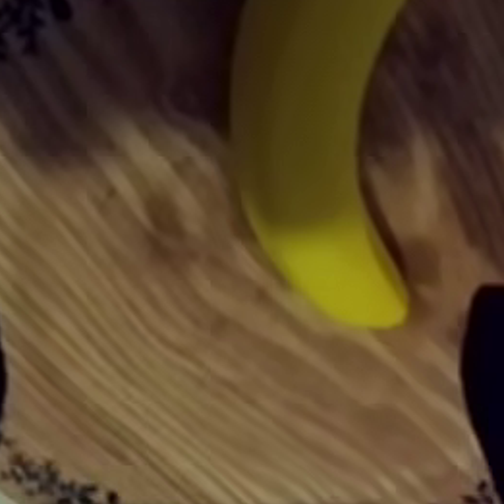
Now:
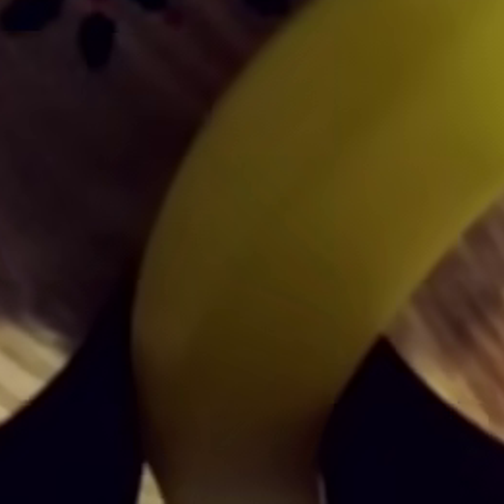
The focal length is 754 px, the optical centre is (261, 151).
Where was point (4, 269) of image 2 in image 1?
[163, 56]
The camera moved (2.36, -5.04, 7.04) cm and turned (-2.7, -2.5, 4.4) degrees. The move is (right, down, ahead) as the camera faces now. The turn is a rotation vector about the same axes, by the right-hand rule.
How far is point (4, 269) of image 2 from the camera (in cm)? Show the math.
In image 1: (163, 56)
Lens distortion: too large to triangulate
Depth: about 11.7 cm
